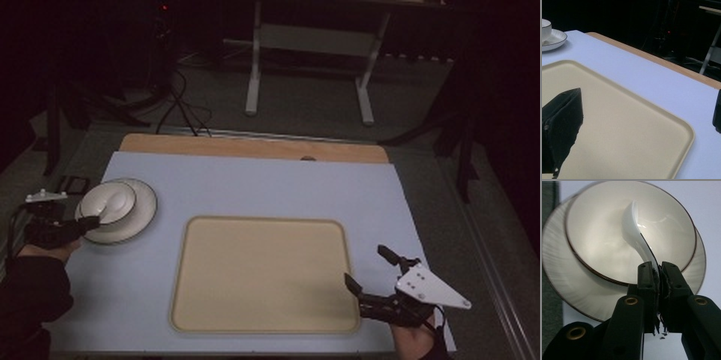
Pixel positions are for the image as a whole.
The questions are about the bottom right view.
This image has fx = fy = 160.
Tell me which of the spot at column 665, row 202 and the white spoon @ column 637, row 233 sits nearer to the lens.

white spoon @ column 637, row 233

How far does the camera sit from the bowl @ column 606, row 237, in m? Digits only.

0.175

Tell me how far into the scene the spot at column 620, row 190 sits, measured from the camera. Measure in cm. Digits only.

16.1

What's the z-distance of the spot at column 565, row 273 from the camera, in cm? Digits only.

16.3

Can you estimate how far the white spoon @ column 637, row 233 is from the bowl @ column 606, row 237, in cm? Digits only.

4.8

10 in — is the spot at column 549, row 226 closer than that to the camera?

Yes

